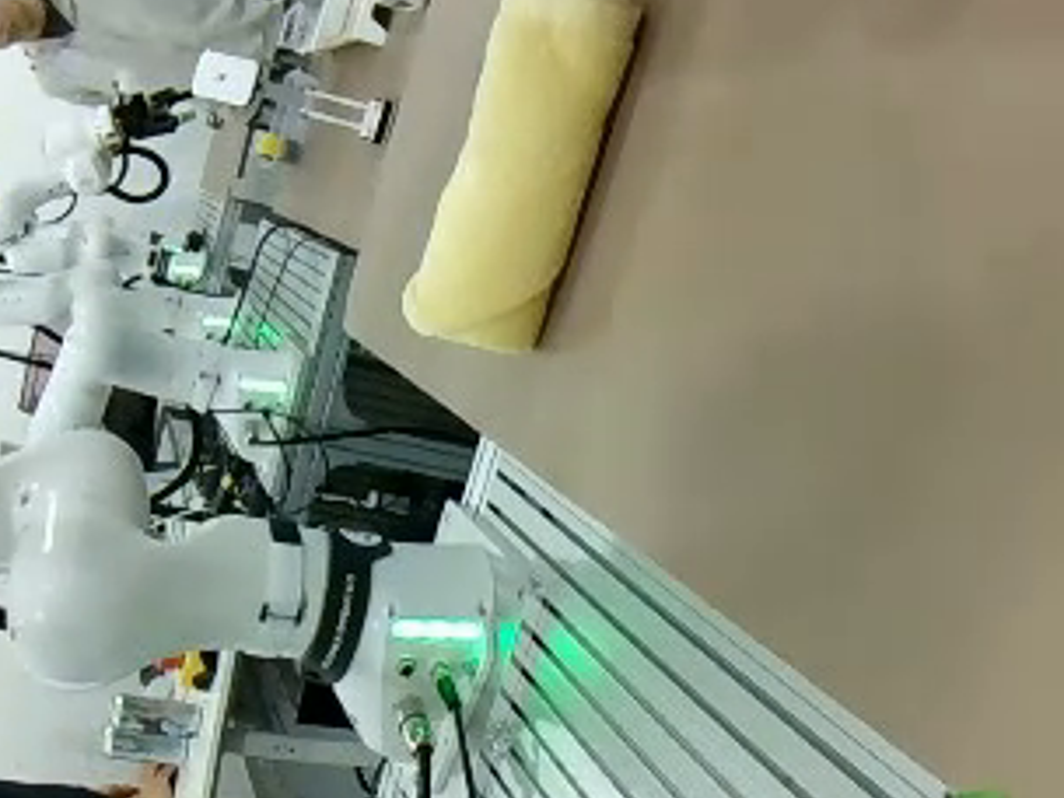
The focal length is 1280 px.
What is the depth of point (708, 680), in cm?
77.0
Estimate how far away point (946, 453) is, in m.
0.399
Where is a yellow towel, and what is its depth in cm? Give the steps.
Location: (558, 57)
Edges: (465, 143), (585, 183)
Size in the image = √((585 − 465)² + (183 − 143)²) = 126 px
Actual size ≈ 6.8 cm
Distance from the camera = focal length × actual size ÷ size in the image = 1280 × 6.8 ÷ 126 = 69.1 cm
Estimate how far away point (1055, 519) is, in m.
0.352
